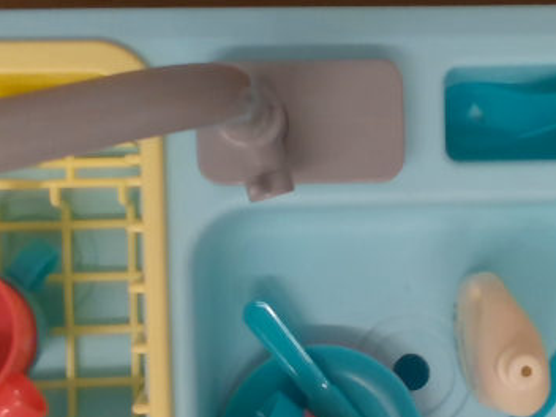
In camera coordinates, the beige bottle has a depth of 0.38 m.
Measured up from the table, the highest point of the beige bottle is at 0.14 m.
